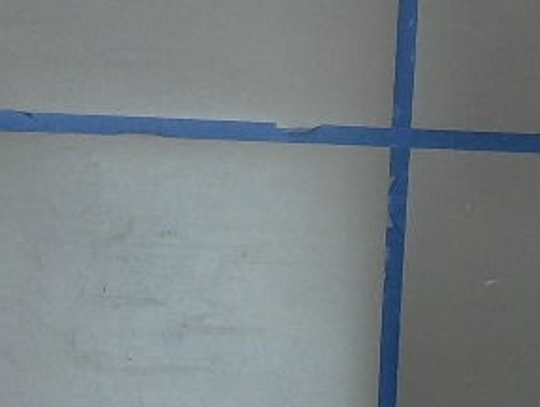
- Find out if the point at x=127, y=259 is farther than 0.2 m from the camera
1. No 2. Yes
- 2
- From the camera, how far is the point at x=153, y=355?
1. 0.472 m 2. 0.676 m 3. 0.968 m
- 1
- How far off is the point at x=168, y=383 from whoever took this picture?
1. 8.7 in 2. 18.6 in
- 2
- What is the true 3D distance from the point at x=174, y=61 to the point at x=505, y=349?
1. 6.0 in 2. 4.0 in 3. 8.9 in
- 3
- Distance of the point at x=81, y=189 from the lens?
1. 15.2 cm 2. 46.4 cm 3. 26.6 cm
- 2
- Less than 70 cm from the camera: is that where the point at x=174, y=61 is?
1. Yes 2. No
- 1
